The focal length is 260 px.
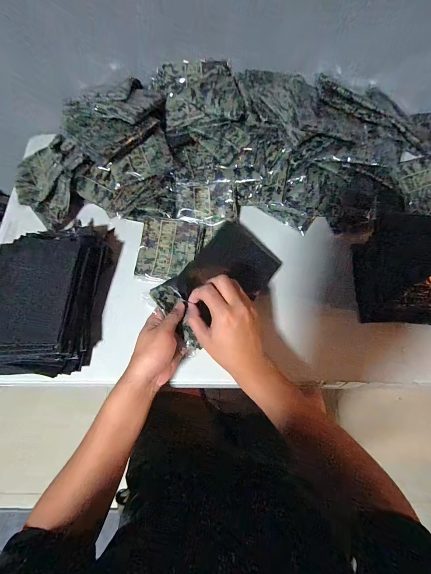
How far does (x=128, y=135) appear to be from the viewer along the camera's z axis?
487 millimetres

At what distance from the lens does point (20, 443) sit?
47.41 inches

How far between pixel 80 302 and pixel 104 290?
6.4 centimetres

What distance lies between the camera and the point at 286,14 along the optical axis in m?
0.54

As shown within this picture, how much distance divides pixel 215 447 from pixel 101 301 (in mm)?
366

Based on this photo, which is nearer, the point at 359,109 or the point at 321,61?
the point at 359,109

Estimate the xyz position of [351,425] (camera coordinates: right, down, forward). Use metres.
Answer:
(0.647, 0.664, 1.177)

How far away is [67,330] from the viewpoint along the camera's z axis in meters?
0.40

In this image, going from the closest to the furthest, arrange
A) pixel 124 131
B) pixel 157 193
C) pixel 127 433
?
pixel 127 433 < pixel 124 131 < pixel 157 193

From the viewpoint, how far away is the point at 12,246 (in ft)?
1.52

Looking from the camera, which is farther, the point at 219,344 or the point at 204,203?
the point at 204,203

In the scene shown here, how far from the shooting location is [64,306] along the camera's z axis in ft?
1.33

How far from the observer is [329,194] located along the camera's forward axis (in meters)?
0.51

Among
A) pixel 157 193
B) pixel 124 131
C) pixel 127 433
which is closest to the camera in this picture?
pixel 127 433

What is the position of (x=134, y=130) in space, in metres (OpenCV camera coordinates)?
(-0.148, -0.283, 0.491)

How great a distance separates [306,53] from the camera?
22.10 inches

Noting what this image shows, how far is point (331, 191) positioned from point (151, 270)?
1.247 feet

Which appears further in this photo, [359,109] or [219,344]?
[359,109]

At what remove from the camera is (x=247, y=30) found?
57.3cm

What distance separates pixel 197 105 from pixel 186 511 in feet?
2.45

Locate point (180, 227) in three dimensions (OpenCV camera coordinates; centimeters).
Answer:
(-7.3, -11.9, 53.3)

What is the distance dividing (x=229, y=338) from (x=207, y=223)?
0.29 metres

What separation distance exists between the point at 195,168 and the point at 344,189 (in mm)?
295
